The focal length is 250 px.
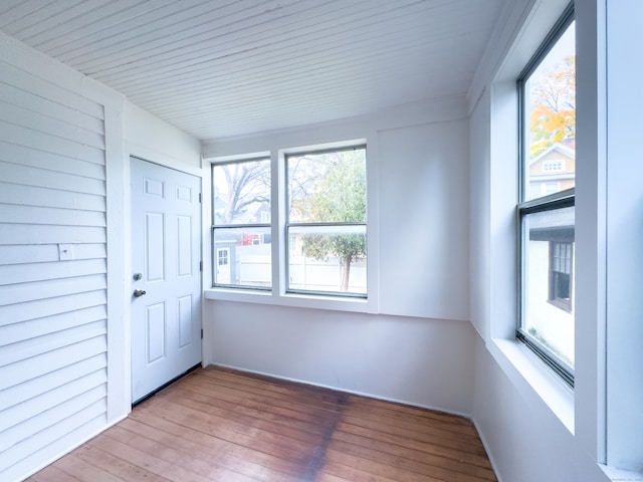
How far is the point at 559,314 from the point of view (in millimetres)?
1069

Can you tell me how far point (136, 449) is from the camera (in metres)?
1.67

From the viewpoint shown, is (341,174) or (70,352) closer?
(70,352)

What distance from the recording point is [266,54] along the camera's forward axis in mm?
1531

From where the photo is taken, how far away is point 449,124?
1967 millimetres

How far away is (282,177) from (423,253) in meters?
1.55

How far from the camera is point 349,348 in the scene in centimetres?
230

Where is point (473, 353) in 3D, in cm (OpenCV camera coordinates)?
(120, 89, 196)

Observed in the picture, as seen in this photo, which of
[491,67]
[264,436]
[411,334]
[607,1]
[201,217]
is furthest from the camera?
[201,217]

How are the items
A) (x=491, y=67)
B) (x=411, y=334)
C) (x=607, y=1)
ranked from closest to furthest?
1. (x=607, y=1)
2. (x=491, y=67)
3. (x=411, y=334)

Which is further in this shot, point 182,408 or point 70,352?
point 182,408

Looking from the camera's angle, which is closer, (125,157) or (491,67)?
(491,67)

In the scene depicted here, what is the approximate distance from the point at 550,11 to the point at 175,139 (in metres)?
2.81

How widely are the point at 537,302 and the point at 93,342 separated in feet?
9.29

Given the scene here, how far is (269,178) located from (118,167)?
49.9 inches

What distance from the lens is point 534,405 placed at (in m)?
1.04

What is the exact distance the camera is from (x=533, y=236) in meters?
1.29

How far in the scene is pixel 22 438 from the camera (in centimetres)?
145

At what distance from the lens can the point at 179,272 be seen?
2541mm

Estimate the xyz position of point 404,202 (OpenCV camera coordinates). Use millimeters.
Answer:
(697, -325, 2094)

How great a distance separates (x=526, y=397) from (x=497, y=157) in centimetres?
123

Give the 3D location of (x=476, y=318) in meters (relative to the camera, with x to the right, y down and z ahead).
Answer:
(1.10, 0.55, 1.77)

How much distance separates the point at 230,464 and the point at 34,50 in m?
2.80
